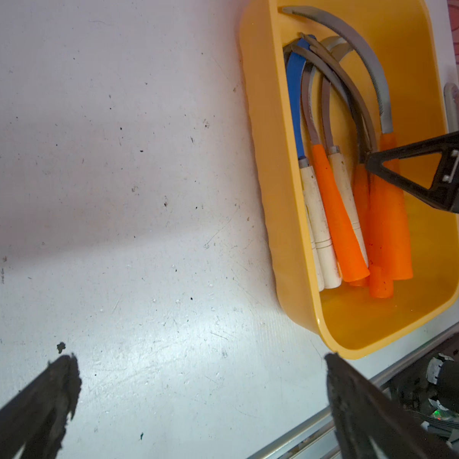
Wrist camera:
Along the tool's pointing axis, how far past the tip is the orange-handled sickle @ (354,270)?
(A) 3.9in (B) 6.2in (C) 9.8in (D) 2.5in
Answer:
B
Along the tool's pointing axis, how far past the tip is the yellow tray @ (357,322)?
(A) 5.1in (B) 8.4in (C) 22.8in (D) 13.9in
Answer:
A
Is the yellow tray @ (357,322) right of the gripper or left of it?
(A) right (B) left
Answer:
A
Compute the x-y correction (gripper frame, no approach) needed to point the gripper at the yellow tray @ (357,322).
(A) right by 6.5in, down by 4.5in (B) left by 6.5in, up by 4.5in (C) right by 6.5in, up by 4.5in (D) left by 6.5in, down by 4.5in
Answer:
A
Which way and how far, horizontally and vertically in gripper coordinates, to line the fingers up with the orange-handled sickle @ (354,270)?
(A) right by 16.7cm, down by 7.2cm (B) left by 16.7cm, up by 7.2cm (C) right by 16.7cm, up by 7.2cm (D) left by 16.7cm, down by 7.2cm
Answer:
A
